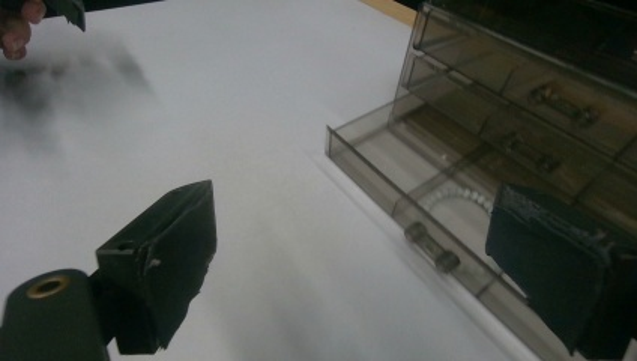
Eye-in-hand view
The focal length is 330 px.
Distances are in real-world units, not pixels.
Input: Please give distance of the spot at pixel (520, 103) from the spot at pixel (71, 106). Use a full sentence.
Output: As the crow flies, the spot at pixel (520, 103) to the spot at pixel (71, 106) is 37.4 cm.
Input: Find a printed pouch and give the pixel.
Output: I can't answer that: there isn't a printed pouch in the photo.
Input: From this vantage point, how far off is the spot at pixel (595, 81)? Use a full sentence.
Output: The distance from the camera to the spot at pixel (595, 81) is 17.0 cm.
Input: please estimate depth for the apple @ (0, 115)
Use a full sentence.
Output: No apple in view, so I can't say.
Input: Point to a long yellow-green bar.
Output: This image doesn't seem to have a long yellow-green bar in it.
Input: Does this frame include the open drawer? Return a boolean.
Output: True
